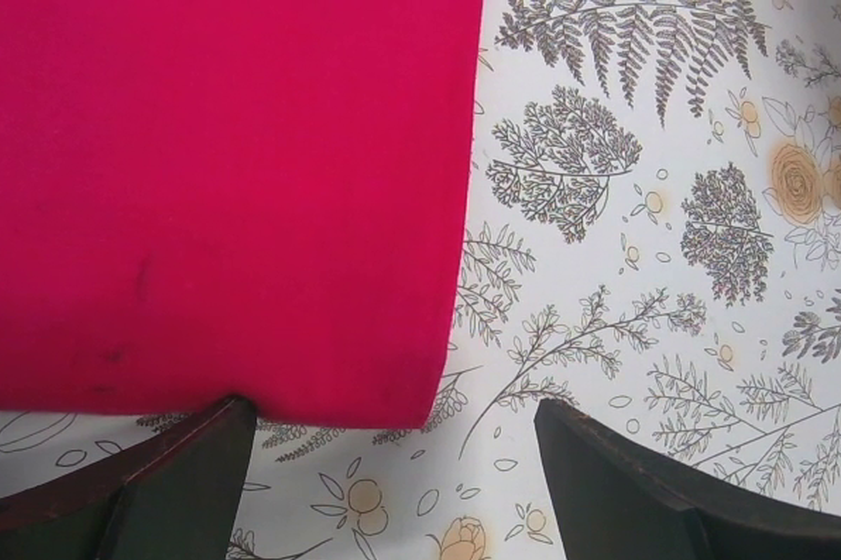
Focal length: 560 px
1. Ignoring left-right and up-down, how far ahead of the fingers along the gripper's pointing direction is the red cloth @ 215,191? Use a full sentence.
The along-axis distance from the fingertips to the red cloth @ 215,191 works out to 0.037 meters.
2. Should the TCP slide left or right to align with the red cloth @ 215,191? Use a full sentence.
The red cloth @ 215,191 lies to the gripper's left.
